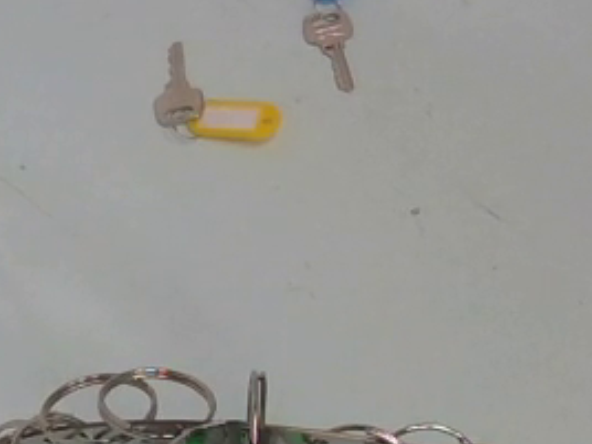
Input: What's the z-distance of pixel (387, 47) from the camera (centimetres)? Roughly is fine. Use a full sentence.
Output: Pixel (387, 47) is at a depth of 47 cm.
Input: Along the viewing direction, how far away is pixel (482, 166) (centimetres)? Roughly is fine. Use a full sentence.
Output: The z-distance from the camera to pixel (482, 166) is 43 cm.
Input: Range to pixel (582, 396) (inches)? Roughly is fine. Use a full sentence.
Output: Relative to the camera, pixel (582, 396) sits at a depth of 15 in.
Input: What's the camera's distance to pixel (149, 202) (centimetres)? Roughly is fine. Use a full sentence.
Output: Pixel (149, 202) sits 43 cm from the camera.
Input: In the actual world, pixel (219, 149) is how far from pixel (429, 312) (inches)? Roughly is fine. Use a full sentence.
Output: The Euclidean distance from pixel (219, 149) to pixel (429, 312) measures 5 in.
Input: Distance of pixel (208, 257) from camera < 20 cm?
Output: no
